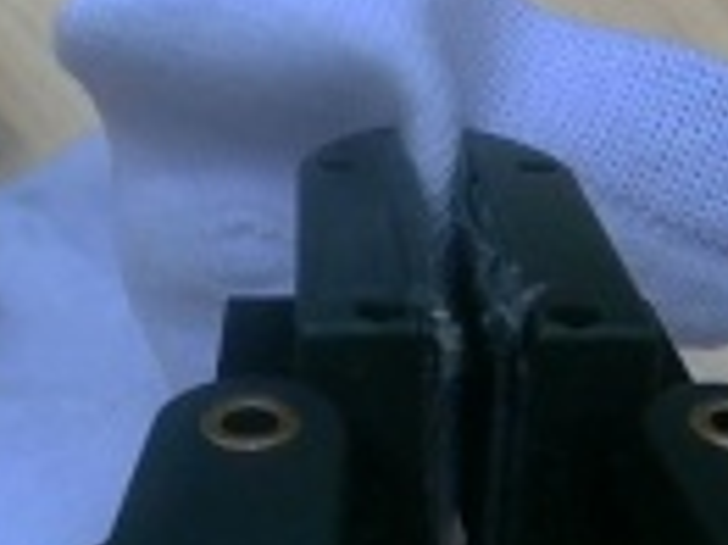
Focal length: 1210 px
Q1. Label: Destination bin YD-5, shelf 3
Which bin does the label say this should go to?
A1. Bin YD-5

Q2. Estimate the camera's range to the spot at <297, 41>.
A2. 3.7 inches

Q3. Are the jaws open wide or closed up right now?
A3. The jaws are closed, or very nearly so.

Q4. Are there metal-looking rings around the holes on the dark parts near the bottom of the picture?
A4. Yes, there are.

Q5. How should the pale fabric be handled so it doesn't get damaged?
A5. Hold it gently and avoid tugging hard, so the knit doesn't snag or stretch.

